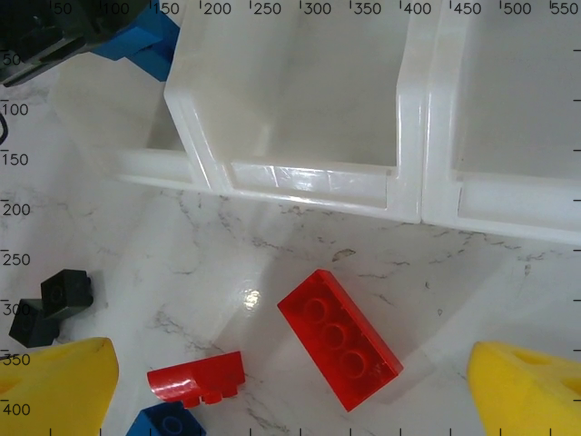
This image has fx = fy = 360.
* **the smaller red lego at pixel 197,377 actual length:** 5.2 cm
